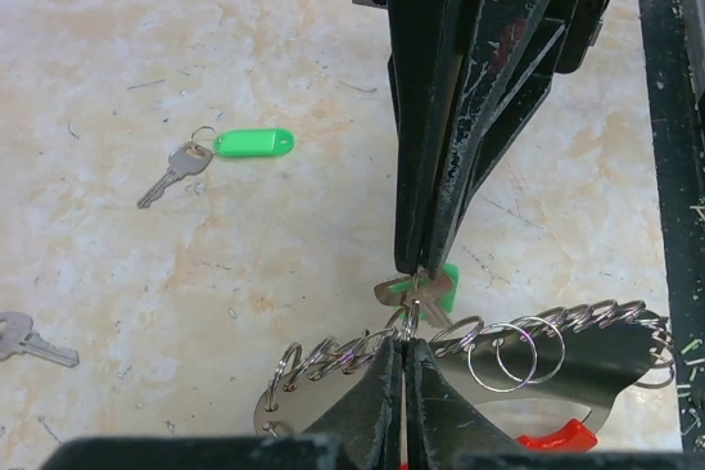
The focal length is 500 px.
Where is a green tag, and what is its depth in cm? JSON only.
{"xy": [238, 143], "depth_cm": 30.1}
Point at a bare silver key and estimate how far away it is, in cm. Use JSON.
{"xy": [189, 158], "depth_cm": 30.2}
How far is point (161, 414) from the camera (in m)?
0.231
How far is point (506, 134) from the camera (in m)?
0.154
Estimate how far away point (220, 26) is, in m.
0.361
